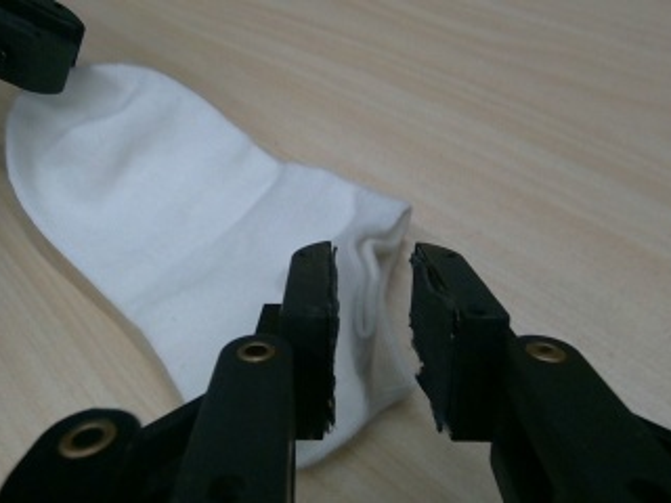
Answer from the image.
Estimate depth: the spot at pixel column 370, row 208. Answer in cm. 13.6cm.
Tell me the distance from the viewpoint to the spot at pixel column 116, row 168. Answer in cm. 16.7cm.
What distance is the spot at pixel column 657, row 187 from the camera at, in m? 0.163m.
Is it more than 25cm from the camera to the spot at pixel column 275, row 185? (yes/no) No.
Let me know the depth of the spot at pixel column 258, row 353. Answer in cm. 7.2cm.
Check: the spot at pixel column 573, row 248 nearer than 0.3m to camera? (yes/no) Yes.
